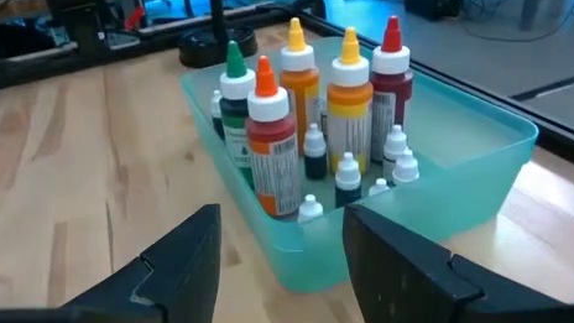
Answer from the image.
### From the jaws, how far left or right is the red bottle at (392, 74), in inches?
Roughly 3.8 in right for the red bottle at (392, 74).

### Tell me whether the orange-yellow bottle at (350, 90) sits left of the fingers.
no

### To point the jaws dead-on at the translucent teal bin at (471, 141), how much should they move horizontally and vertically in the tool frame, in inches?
The alignment correction needed for the translucent teal bin at (471, 141) in the gripper's frame is 6.0 in right and 1.5 in down.

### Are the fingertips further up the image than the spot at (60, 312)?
Yes.

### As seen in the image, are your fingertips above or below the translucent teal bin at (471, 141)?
In the image, the fingertips are below the translucent teal bin at (471, 141).

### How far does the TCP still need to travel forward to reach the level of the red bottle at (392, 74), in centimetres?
The red bottle at (392, 74): 21.4 cm.

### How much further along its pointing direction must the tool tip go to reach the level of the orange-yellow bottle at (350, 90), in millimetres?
The orange-yellow bottle at (350, 90) is 200 mm ahead.

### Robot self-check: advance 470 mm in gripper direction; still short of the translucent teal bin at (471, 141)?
no

